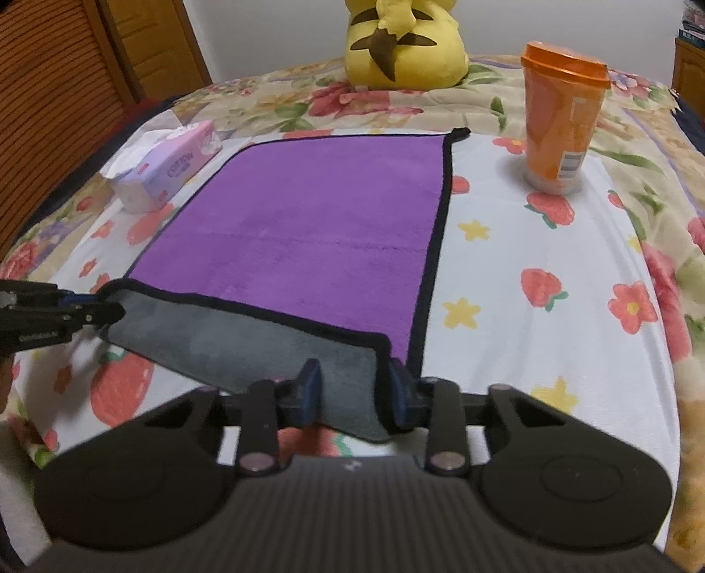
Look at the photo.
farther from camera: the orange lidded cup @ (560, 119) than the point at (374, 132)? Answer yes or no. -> no
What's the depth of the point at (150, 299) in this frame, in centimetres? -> The depth is 23.8 cm.
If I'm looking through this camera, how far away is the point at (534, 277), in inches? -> Maybe 8.1 in.
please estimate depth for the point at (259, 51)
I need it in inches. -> It's roughly 54.7 in from the lens.
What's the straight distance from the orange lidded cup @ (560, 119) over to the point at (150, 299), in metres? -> About 0.372 m apart.
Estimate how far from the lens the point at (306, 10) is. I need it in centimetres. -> About 115.3 cm.
